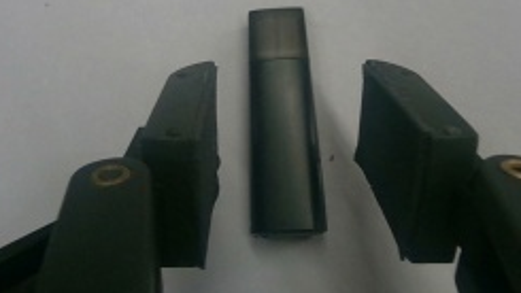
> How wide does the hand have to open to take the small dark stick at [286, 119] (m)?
0.016 m.
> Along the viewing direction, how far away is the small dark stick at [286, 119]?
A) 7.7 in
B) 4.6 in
B
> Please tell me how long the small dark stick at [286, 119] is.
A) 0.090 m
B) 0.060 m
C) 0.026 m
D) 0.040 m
B
